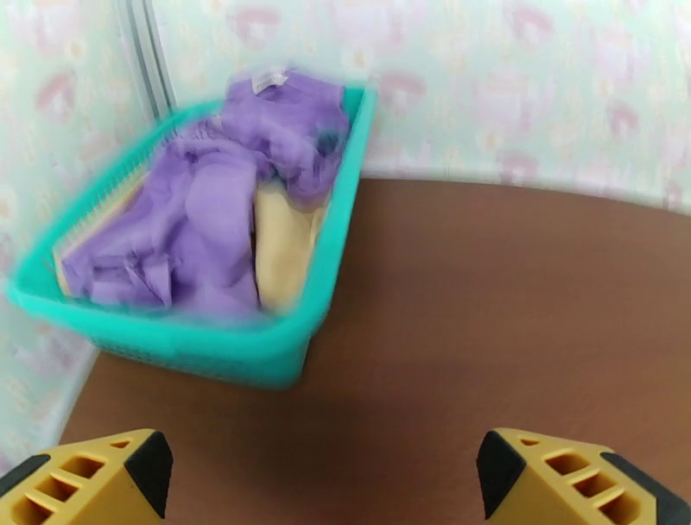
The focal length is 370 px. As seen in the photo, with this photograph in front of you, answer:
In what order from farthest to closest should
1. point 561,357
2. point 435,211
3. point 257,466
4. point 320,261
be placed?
point 435,211
point 561,357
point 257,466
point 320,261

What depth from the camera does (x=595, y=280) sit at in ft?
0.869

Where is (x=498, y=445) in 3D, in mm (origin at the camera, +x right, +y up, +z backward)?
(44, -46, -80)

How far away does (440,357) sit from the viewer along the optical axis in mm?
239

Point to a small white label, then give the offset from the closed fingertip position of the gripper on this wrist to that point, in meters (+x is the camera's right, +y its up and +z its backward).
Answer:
(268, 79), offset (-0.073, 0.263, -0.271)

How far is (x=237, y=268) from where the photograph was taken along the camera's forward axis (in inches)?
9.10

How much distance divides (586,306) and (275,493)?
276 mm

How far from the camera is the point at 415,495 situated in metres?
0.174

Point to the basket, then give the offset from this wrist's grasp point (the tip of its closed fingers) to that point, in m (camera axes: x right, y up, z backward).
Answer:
(216, 350), offset (-0.049, 0.017, -0.051)

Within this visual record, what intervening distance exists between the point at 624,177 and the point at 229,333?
21.25 inches

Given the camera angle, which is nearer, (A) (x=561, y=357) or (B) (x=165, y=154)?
(A) (x=561, y=357)

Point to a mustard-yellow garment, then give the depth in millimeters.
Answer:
(281, 250), 236 millimeters

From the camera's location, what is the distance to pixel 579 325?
23.7 cm

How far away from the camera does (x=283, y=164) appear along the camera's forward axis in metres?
0.293

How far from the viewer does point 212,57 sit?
370mm

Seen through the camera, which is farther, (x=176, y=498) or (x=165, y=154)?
(x=165, y=154)

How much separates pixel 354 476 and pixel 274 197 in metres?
0.215

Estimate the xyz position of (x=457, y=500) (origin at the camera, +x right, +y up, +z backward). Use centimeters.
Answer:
(7.2, -13.1, -16.7)

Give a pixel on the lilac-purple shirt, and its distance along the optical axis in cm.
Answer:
(199,217), 24.2 cm

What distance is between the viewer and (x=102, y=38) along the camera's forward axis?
280 millimetres

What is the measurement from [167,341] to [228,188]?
14.3cm
